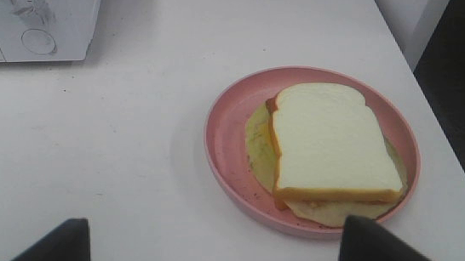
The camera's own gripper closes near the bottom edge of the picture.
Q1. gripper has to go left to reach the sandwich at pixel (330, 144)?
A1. nope

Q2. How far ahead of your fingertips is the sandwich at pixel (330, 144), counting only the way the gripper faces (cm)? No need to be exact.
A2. 25 centimetres

